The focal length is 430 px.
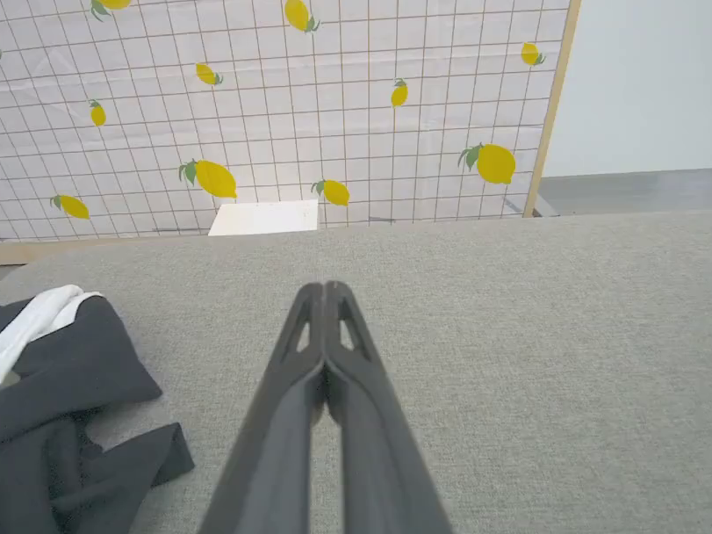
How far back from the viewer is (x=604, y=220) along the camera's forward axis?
0.45 m

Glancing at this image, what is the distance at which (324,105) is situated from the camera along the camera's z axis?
32.80 inches

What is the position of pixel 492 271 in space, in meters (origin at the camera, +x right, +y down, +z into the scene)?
(0.109, 0.004, 0.361)

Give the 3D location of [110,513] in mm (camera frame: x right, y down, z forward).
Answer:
(-111, 112, 181)

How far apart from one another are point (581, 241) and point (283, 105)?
617mm

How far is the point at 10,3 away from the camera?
675 millimetres

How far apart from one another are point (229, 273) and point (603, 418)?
0.29m

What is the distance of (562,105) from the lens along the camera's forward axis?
1048mm

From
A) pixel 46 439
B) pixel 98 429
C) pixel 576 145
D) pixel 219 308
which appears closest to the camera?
pixel 46 439

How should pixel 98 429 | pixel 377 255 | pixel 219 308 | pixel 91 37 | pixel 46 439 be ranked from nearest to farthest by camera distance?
pixel 46 439 < pixel 98 429 < pixel 219 308 < pixel 377 255 < pixel 91 37

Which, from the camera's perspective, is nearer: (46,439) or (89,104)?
(46,439)

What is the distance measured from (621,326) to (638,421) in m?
0.08

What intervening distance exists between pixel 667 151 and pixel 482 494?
122.9cm

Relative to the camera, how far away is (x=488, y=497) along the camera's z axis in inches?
8.41

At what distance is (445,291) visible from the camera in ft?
1.12

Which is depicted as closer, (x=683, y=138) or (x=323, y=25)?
(x=323, y=25)

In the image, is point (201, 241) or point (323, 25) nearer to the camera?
point (201, 241)

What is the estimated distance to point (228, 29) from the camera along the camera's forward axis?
2.424 feet

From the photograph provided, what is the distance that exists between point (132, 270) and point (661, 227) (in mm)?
499

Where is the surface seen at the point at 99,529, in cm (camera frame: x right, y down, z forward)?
(-11.3, 11.7, 17.6)

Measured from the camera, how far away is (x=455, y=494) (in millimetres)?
214

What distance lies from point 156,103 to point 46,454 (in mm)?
778

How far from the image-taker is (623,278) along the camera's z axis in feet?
1.15
